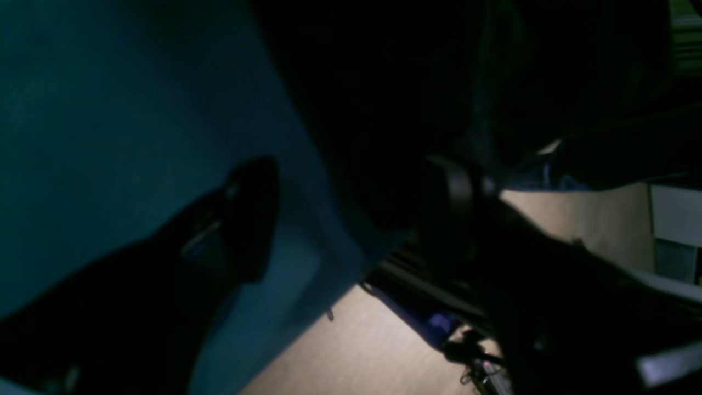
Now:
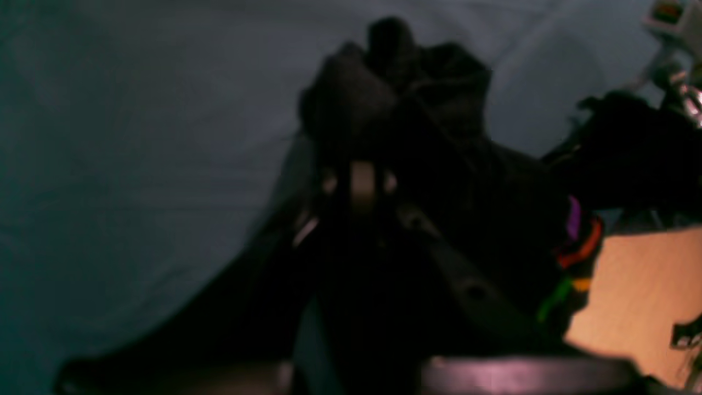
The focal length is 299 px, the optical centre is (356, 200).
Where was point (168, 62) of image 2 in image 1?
out of view
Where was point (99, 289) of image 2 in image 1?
out of view
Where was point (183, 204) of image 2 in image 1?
out of view
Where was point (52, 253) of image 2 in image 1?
out of view
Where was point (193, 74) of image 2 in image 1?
out of view
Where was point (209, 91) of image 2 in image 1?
out of view
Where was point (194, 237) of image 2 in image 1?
out of view
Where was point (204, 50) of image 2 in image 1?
out of view
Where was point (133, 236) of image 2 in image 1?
out of view
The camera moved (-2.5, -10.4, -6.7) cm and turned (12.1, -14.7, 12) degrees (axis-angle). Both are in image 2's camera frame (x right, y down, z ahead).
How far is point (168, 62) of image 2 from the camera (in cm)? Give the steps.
Same point in image 1: out of view, so can't triangulate
Depth by eye ≈ 17.6 cm
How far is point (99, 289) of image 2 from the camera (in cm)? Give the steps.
Same point in image 1: out of view, so can't triangulate
Depth by eye ≈ 15.3 cm
